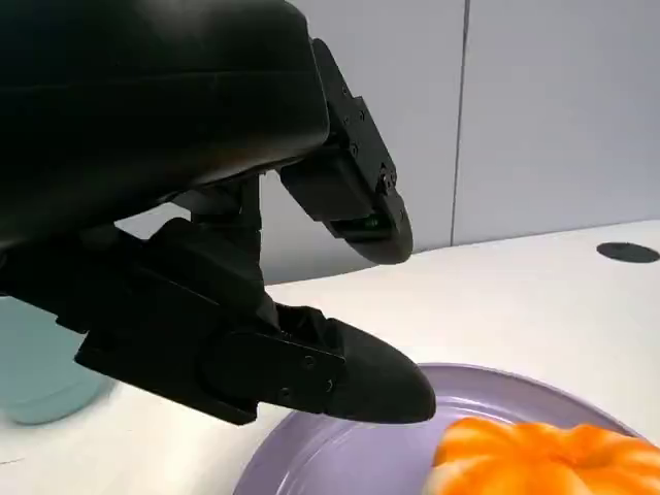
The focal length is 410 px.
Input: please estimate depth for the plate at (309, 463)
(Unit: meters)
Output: That's 0.206 meters.
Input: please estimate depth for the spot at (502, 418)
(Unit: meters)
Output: That's 0.209 meters.
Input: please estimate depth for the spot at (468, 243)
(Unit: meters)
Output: That's 0.460 meters.
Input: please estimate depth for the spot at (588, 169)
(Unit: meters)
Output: That's 0.432 meters.
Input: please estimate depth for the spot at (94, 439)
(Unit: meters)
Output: That's 0.246 meters.
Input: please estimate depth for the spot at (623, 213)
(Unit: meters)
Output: That's 0.464 meters.
